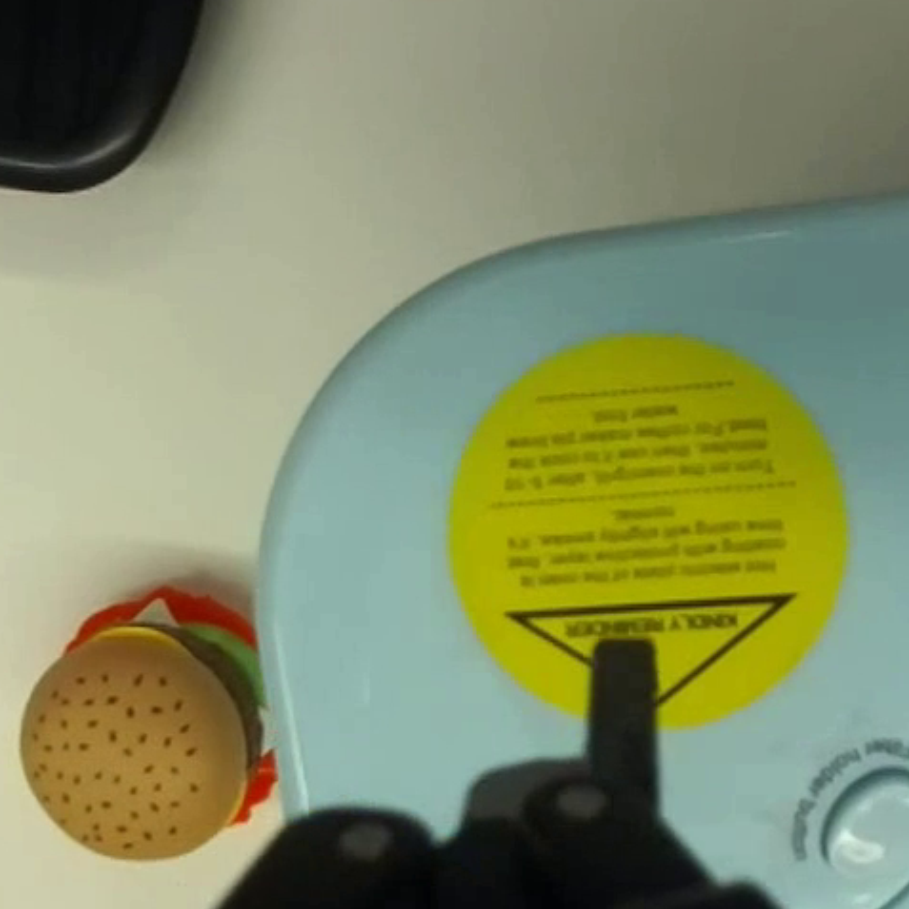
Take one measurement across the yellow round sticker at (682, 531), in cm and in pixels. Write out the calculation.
Real size ≈ 6.5 cm
Edge pixels: (450, 497), (847, 556)
Size in the image = √((847 - 450)² + (556 - 497)²) = 401 px
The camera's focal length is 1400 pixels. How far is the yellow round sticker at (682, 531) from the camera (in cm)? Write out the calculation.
Depth = focal length × real size / size in the image = 1400 × 6.5 / 401 = 22.7 cm
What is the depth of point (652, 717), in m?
0.14
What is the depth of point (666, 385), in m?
0.22
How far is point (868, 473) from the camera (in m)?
0.22
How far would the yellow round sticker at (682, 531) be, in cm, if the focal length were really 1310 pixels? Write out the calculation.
Depth = focal length × real size / size in the image = 1310 × 6.5 / 401 = 21.2 cm
